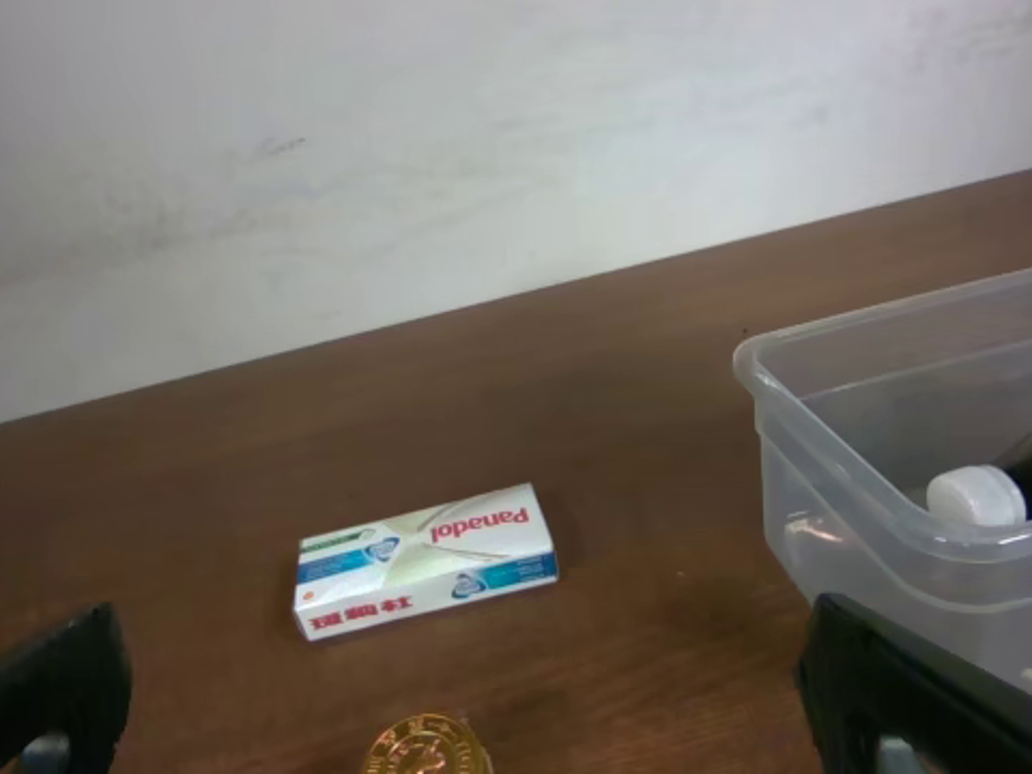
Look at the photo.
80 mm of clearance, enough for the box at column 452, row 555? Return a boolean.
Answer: True
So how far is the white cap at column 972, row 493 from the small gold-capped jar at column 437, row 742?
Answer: 235 mm
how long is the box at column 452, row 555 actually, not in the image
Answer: 122 mm
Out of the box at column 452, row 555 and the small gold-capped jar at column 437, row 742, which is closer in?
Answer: The small gold-capped jar
